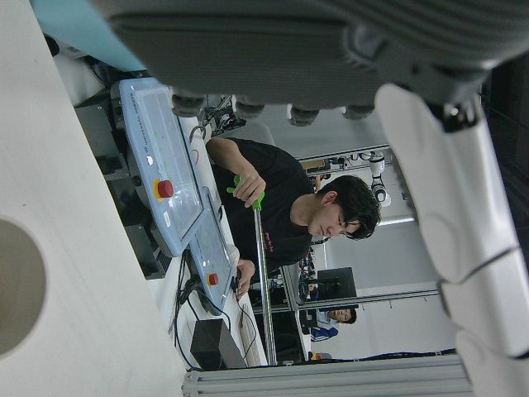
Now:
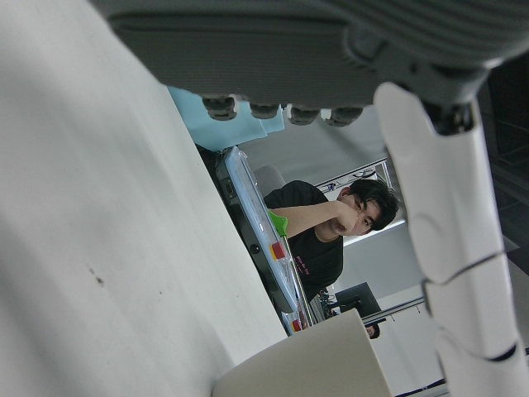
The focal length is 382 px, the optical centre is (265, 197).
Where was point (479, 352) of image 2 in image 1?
moved
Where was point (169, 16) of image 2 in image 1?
on the gripper
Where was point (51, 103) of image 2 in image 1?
out of view
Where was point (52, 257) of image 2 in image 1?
out of view
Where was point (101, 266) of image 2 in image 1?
out of view
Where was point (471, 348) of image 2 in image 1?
moved
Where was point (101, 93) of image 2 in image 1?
out of view
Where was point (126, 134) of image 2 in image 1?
out of view
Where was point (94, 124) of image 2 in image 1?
out of view
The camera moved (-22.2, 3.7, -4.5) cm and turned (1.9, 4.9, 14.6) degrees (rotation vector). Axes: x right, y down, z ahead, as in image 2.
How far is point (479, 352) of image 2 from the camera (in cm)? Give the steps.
Match in image 1: it moved, so can't triangulate
Depth by eye ≈ 9.0 cm
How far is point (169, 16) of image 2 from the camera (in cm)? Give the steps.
Match in image 1: it moves with the camera, so can't triangulate
Depth by eye ≈ 7.4 cm
